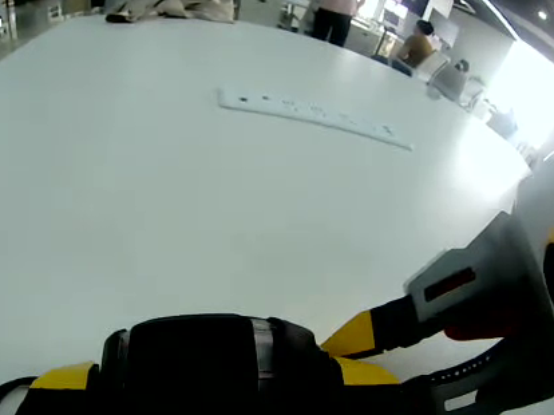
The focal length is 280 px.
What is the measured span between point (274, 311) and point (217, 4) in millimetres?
877

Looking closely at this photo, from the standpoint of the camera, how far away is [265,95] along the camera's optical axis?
14.60 inches

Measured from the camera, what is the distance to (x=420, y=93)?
79.7 centimetres

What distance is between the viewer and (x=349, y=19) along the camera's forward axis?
2459 mm

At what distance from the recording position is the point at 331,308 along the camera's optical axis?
0.183 meters

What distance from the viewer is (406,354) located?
0.176 meters

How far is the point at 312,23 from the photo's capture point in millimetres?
2632

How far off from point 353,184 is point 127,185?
21.5cm

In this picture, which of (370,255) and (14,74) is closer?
(370,255)

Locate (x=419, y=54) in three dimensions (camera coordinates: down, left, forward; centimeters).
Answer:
(-165.1, -161.1, 247.9)

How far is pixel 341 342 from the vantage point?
0.444ft

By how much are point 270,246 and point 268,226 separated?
18mm

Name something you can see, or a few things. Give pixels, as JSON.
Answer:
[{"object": "black tape measure", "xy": [216, 375]}]

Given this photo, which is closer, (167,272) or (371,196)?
(167,272)

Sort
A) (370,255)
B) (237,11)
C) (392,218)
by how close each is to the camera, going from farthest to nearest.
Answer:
(237,11), (392,218), (370,255)

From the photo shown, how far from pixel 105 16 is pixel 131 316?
0.844 m

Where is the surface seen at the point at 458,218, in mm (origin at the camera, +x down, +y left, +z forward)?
(10, -250, 331)

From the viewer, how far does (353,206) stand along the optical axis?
264mm
